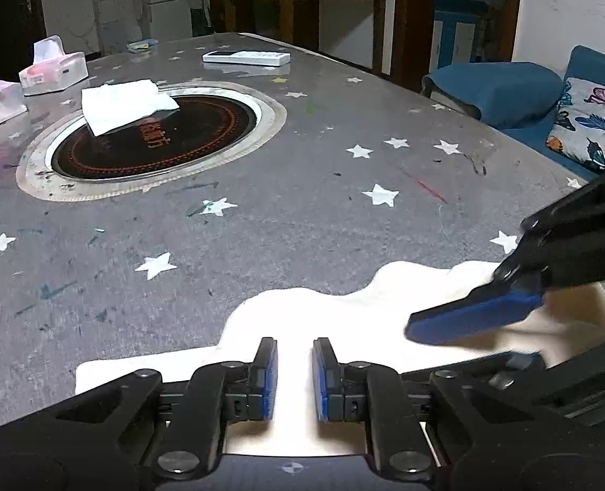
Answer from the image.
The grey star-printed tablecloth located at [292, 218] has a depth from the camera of 0.271 m.
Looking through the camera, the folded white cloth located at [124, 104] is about 0.473 m away.
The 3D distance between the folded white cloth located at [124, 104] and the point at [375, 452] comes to 0.533 m.
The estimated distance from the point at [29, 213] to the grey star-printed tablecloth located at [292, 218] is 0.230 m.
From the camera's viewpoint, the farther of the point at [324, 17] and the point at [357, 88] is the point at [324, 17].
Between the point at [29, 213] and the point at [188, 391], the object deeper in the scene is the point at [29, 213].
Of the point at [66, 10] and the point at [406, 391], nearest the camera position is the point at [406, 391].
